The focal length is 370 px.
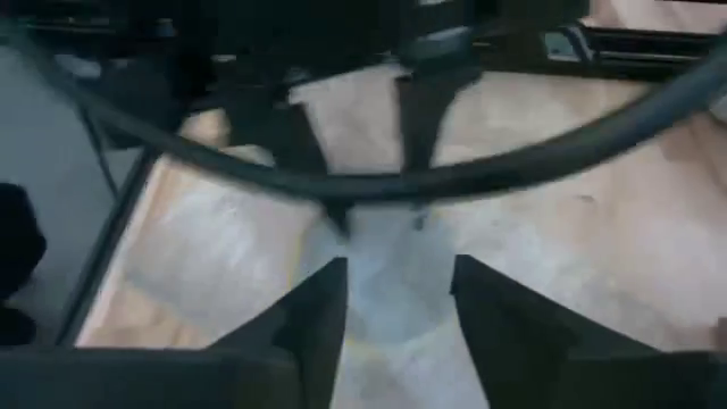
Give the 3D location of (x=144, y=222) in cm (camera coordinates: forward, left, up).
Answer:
(30.3, 18.2, -1.3)

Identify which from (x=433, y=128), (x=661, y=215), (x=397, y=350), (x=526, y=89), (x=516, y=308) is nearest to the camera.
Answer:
(x=516, y=308)

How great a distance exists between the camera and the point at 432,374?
0.826 feet

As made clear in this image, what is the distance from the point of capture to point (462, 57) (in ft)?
0.461

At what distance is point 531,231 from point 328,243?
0.174 metres

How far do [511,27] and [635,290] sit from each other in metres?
0.263

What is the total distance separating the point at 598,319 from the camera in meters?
0.278

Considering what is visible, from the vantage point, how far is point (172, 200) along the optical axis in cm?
31.6

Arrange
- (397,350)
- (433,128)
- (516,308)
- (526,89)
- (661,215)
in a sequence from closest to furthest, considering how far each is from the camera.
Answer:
(516,308)
(433,128)
(397,350)
(661,215)
(526,89)

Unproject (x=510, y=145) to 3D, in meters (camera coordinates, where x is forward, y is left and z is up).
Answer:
(0.370, -0.147, 0.061)

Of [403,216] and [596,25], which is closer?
[403,216]

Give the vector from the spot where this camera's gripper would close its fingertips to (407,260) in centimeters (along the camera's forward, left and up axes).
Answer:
(18.7, -2.4, -2.5)

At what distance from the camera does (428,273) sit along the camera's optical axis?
11.47 inches

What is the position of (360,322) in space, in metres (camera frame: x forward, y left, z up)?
(0.268, 0.003, -0.085)

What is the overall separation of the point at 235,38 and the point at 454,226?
0.775 ft

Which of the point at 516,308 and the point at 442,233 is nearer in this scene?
the point at 516,308

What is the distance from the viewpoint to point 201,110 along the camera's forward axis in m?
0.141

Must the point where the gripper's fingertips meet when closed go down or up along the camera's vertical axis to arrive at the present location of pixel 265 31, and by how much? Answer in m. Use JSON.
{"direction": "up", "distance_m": 0.079}

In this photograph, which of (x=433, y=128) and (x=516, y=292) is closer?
(x=516, y=292)

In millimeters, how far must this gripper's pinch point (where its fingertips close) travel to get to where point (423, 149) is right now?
75

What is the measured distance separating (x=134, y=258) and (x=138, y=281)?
20 mm

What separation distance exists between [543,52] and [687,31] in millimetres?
221

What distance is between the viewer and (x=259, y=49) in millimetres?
132

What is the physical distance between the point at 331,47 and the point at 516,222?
248 mm

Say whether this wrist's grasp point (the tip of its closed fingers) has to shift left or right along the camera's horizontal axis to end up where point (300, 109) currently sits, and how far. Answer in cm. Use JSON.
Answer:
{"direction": "left", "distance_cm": 3.6}

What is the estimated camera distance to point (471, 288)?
0.090 m

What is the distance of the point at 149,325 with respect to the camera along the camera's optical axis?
0.852 feet
